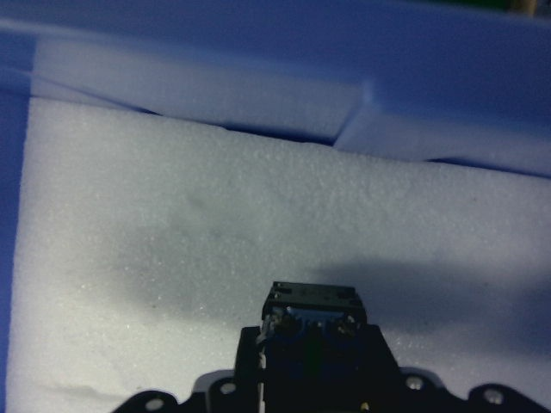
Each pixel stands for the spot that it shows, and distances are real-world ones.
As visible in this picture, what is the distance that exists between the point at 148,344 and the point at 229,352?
3.8 centimetres

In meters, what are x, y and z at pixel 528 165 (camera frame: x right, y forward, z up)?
(0.080, 0.128, 0.013)

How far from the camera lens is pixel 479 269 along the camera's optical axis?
0.160 metres

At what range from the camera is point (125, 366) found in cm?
18.4

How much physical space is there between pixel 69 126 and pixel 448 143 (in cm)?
15.7

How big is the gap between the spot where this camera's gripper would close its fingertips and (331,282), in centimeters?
2.9

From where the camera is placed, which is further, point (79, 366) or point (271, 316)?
point (79, 366)

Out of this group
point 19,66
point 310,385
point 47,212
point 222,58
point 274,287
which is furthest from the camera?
point 47,212

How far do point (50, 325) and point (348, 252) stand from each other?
0.468 feet

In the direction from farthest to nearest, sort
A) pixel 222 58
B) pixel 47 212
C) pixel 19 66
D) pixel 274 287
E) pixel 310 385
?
pixel 47 212 > pixel 274 287 > pixel 310 385 > pixel 19 66 > pixel 222 58

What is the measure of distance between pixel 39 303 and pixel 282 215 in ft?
0.402

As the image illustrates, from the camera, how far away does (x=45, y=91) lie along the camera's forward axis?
0.152 m

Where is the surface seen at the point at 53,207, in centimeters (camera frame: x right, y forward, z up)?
(-10.2, 18.0, -0.1)

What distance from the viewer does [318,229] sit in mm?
166

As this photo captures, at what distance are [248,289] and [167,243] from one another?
4.1 centimetres

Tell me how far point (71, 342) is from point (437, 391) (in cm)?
16.1

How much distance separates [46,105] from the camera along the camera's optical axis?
175 mm

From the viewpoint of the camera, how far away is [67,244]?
7.13 inches

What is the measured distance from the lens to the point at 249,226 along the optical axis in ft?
0.558

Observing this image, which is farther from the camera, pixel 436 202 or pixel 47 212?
pixel 47 212

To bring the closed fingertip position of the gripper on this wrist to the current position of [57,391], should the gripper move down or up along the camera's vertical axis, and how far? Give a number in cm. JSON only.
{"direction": "down", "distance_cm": 3.0}

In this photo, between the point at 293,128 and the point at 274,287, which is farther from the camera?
the point at 274,287

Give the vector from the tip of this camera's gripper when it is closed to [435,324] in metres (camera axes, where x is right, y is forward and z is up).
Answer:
(0.053, 0.004, 0.009)

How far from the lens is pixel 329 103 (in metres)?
0.078

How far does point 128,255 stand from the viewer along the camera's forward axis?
17.8 cm

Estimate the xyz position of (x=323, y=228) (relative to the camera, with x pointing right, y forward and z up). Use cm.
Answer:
(1.8, 16.6, -0.9)

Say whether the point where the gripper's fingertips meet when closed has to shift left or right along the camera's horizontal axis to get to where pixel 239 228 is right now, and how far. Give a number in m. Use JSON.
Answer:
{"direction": "left", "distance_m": 0.029}
